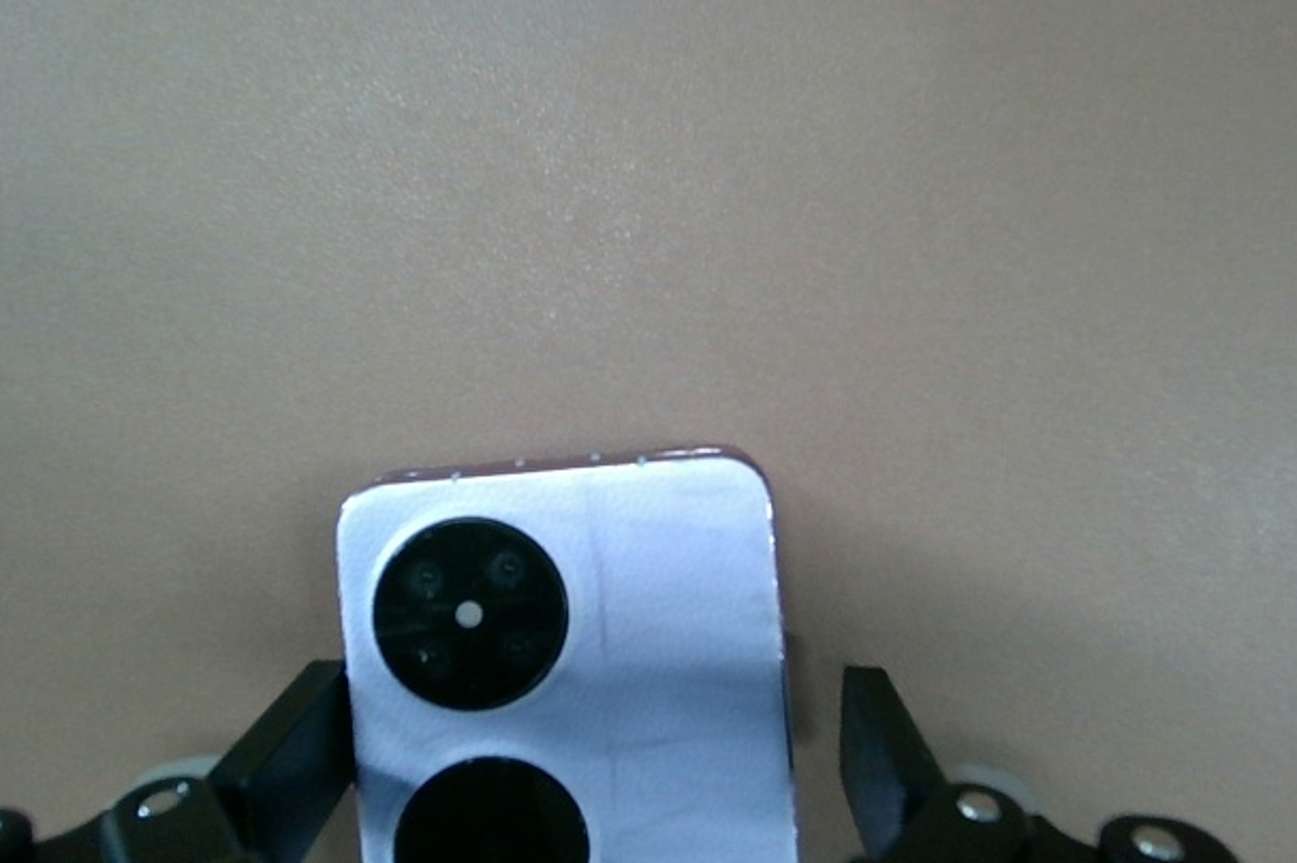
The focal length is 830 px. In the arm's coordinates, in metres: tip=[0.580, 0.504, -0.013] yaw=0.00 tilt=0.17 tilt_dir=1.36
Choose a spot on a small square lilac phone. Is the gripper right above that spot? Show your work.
Small square lilac phone: at (612, 616)
Where the gripper would land: (606, 686)
Gap right in the image ~ 0.002 m
Gap up in the image ~ 0.020 m
Image right, in the arm's axes = (cos(yaw), sin(yaw)) = (cos(0.00), sin(0.00)) = (1.000, 0.000)
Image up, in the arm's axes = (-sin(yaw), cos(yaw)) = (0.000, 1.000)
Move = gap right * image right + gap up * image up = 0.002 * (1.000, 0.000) + 0.020 * (0.000, 1.000) = (0.002, 0.020) m
Goal = tip + move = (0.580, 0.504) + (0.002, 0.020) = (0.582, 0.524) m
Distance to move = sqrt(0.002**2 + 0.020**2) = 0.02010 m
Lined up (within 0.02 m)? 0.02010 >= 0.02, so no
